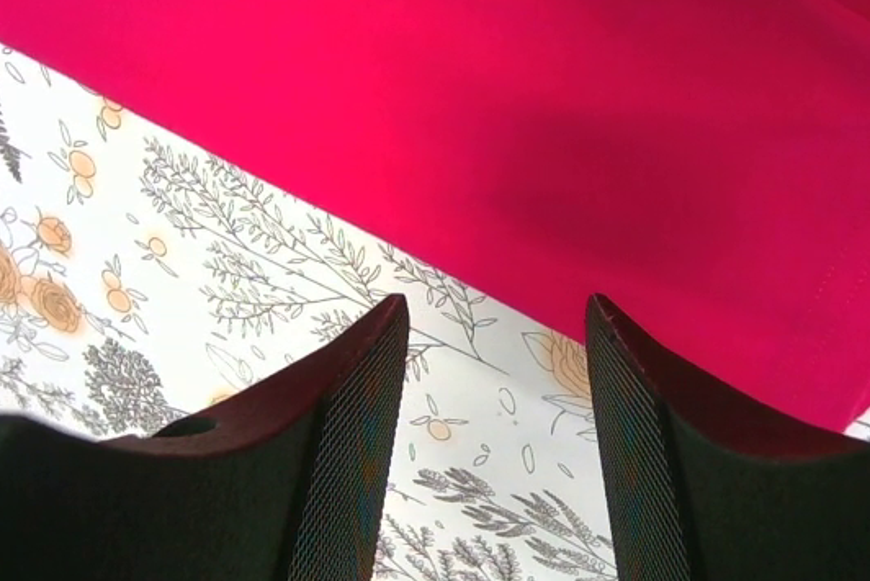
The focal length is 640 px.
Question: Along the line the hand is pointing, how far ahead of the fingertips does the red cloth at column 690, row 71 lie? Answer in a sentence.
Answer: The approach-axis offset between the TCP and the red cloth at column 690, row 71 is 5.2 cm.

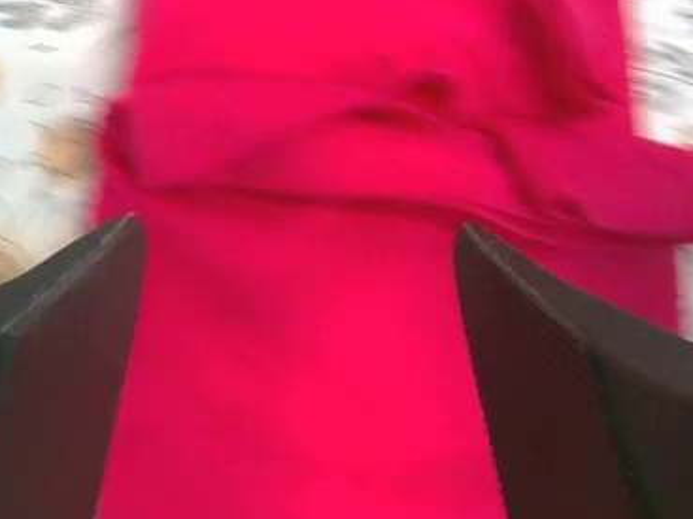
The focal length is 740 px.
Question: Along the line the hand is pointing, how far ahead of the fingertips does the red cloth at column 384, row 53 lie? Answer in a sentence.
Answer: The approach-axis offset between the TCP and the red cloth at column 384, row 53 is 11.9 cm.

